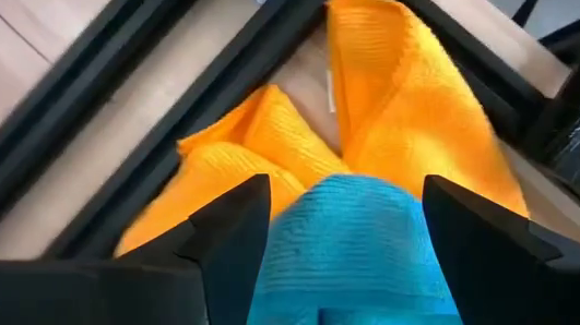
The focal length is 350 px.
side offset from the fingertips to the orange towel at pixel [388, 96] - Right by 18mm
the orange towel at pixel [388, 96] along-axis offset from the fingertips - 46mm
